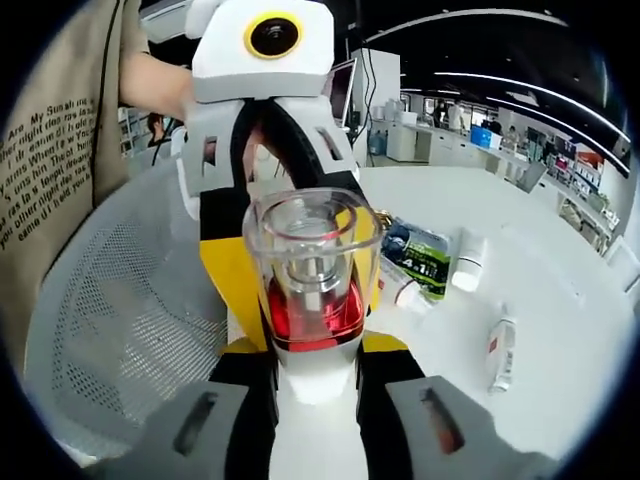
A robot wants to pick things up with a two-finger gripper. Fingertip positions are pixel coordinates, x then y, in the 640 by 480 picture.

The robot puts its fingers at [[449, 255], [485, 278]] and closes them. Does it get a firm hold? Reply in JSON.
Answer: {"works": true}

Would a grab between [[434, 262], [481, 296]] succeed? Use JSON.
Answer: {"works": false, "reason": "off_balance"}

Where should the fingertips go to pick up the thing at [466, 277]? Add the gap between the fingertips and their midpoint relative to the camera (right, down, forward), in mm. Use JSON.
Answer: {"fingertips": [[449, 252], [486, 273]], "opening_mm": 71, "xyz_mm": [230, 36, 261]}

